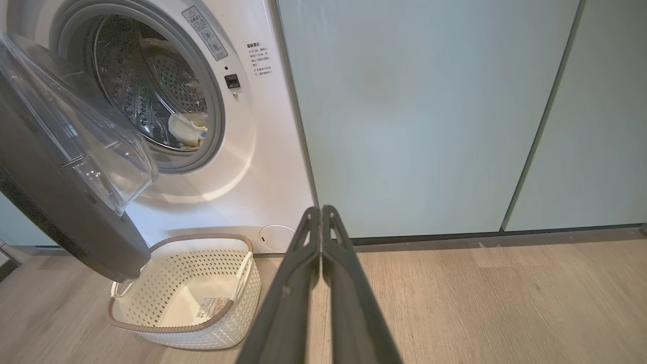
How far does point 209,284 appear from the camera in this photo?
2.212 feet

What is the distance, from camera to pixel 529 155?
0.454m

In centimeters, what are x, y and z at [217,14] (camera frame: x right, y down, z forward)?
(-15.5, -24.5, 36.0)

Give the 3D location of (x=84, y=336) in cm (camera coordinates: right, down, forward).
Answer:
(-62.5, 41.3, 61.5)

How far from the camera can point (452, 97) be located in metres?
0.405

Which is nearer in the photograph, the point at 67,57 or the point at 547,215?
the point at 67,57

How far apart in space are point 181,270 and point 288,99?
56.1cm

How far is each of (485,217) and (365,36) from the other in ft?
1.523

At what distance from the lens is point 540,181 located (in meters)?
0.485

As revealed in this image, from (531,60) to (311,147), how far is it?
377 mm

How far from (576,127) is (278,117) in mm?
525

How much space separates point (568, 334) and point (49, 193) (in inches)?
32.08

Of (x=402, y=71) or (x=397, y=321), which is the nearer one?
(x=402, y=71)

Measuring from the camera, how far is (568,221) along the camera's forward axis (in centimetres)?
53.7

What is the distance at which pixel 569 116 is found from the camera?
1.328 feet

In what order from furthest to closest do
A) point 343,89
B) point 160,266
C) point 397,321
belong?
point 160,266, point 397,321, point 343,89

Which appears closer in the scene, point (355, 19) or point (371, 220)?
point (355, 19)

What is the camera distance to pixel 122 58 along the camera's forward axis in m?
0.541

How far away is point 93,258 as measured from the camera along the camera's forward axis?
26.1cm

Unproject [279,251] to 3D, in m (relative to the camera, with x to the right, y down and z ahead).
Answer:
(-0.118, 0.199, 0.692)

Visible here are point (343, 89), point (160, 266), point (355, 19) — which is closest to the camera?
point (355, 19)

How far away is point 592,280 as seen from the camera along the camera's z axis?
52.2 cm

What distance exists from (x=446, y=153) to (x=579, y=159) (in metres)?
0.252
